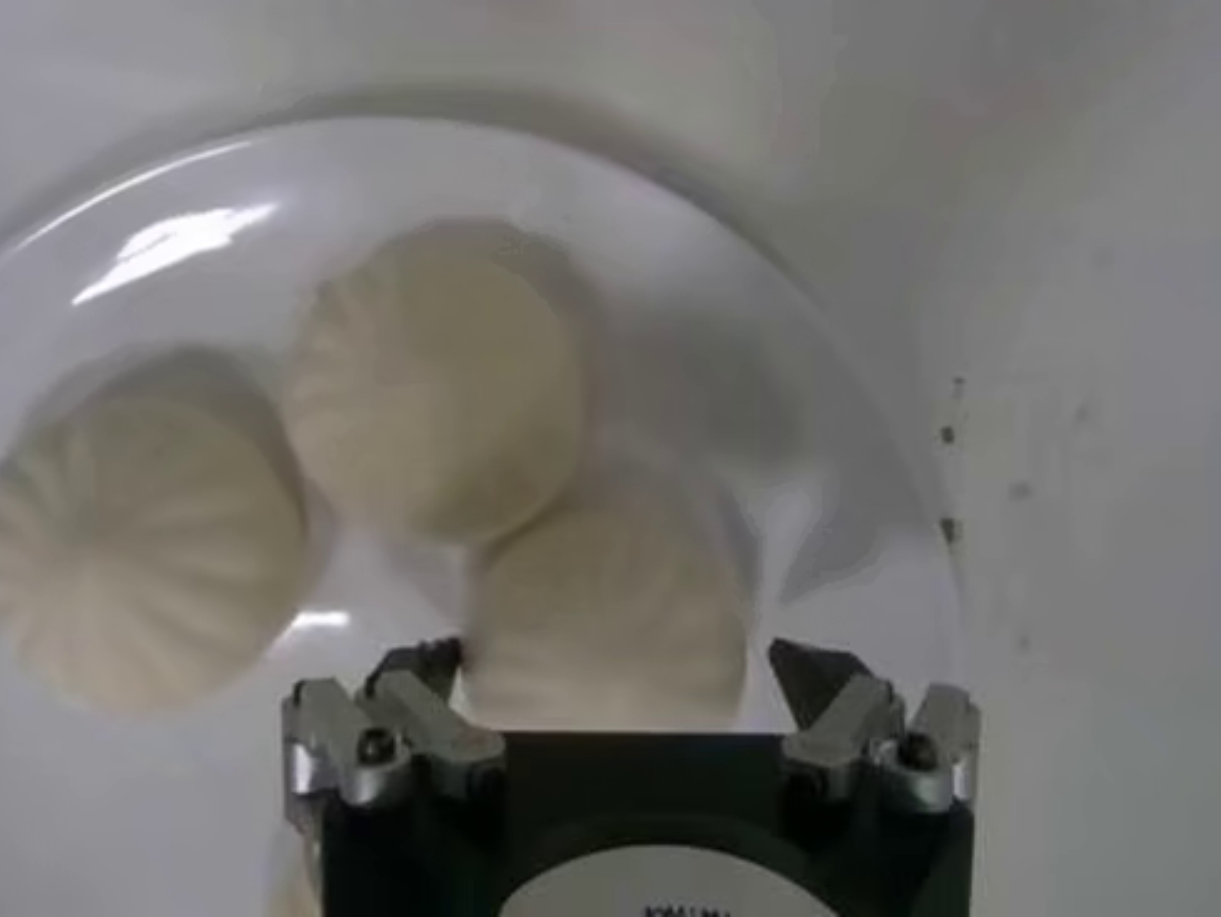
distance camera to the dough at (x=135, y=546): 18.6 cm
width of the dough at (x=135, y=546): 7.5 cm
